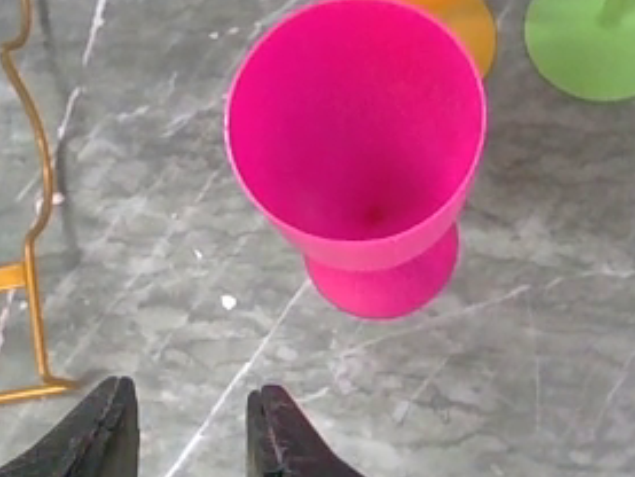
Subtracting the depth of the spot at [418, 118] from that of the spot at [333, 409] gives eighty-four millimetres.
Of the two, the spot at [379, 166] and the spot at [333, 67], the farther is the spot at [379, 166].
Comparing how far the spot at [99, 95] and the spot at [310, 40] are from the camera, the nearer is the spot at [310, 40].
